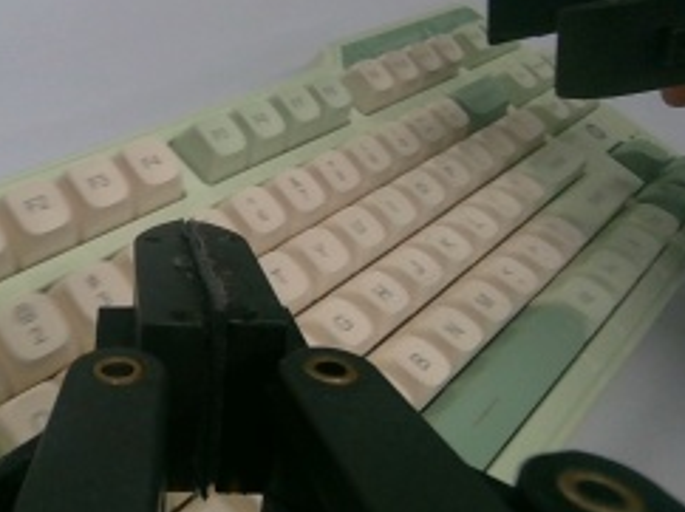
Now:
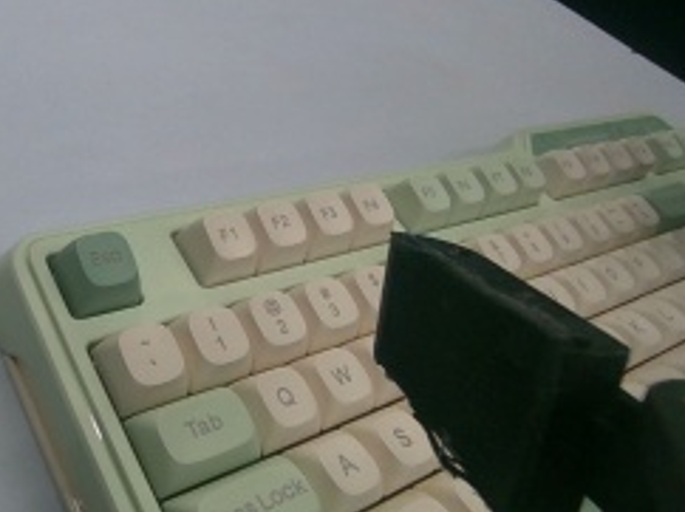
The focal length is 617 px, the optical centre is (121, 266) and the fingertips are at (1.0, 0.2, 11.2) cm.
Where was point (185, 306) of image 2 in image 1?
out of view
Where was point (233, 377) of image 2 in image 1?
out of view
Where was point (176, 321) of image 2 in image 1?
out of view
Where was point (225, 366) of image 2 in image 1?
out of view
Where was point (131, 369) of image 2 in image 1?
out of view
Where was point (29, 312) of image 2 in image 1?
out of view
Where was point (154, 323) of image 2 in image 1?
out of view
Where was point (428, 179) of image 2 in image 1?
[219, 120]
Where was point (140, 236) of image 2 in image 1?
out of view
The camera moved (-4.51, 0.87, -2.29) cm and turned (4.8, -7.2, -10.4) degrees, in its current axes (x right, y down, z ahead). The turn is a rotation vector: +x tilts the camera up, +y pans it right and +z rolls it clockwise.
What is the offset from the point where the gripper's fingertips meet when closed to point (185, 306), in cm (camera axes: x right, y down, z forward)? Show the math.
Same point in image 1: out of view, so can't triangulate
Depth by eye ≈ 16.0 cm
Right of the camera = (x − centre x) × depth / focal length = (185 − 121) × 16.0 / 617 = 1.7 cm
Down from the camera = (y − centre y) × depth / focal length = (306 − 266) × 16.0 / 617 = 1.0 cm
From the fingertips = (right, down, depth) − fingertips = (1.7, 1.0, 16.0) − (1.0, 0.2, 11.2) = (0.7, 0.8, 4.8) cm
If I closed now, would that point be between the fingertips? no
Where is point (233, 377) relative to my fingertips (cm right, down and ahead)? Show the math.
Same point in image 1: out of view, so can't triangulate
Depth by eye ≈ 14.7 cm
Right of the camera = (x − centre x) × depth / focal length = (233 − 121) × 14.7 / 617 = 2.7 cm
Down from the camera = (y − centre y) × depth / focal length = (377 − 266) × 14.7 / 617 = 2.6 cm
From the fingertips = (right, down, depth) − fingertips = (2.7, 2.6, 14.7) − (1.0, 0.2, 11.2) = (1.7, 2.4, 3.5) cm
If I closed now, would that point be between the fingertips? no
